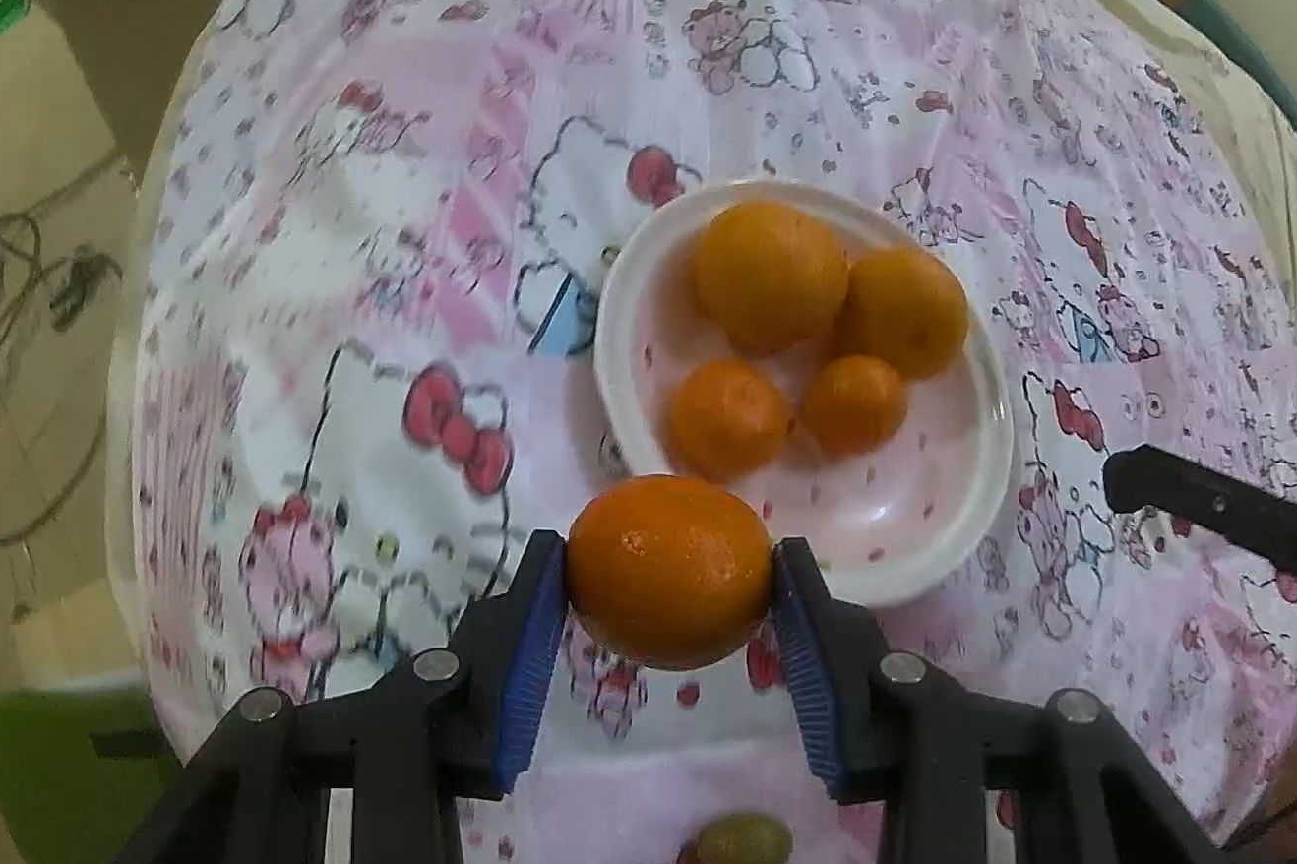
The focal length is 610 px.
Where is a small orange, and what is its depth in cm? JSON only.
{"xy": [671, 559], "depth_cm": 10.6}
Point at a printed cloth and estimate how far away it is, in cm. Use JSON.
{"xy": [534, 18], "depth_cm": 28.8}
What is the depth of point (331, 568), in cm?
16.9
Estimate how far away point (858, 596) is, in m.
0.21
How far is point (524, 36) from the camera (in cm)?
28.0
